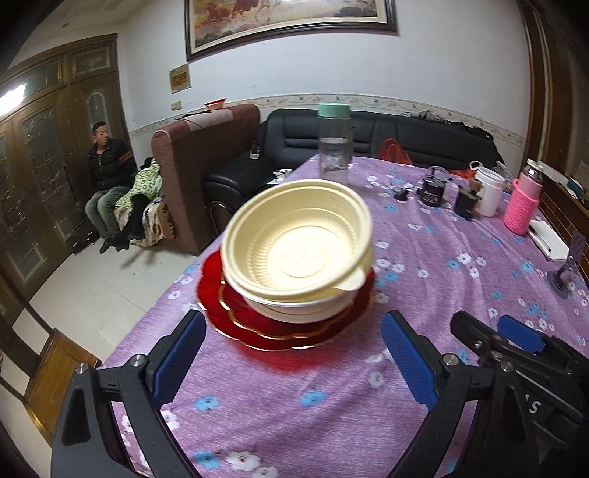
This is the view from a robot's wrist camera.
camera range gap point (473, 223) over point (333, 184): 16.1 cm
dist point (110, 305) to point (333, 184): 176.8 cm
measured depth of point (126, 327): 108.3 cm
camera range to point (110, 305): 121.3 cm
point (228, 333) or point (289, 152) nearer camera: Point (228, 333)
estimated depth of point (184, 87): 173.3 cm
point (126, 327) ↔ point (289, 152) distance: 164.5 cm
